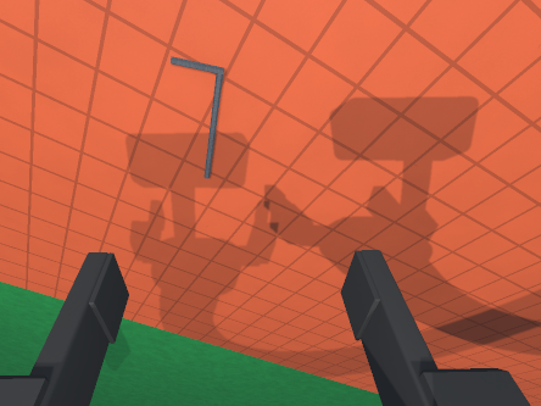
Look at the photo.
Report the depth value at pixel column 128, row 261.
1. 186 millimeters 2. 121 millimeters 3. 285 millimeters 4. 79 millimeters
3
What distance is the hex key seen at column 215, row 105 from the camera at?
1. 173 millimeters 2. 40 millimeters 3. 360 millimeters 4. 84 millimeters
1
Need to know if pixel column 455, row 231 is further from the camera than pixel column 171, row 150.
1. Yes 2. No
1
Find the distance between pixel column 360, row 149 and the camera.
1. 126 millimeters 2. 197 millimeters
2
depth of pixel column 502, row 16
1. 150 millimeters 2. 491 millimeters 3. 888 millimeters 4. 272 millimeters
1
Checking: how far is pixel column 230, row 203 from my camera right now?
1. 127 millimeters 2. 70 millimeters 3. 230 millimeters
3
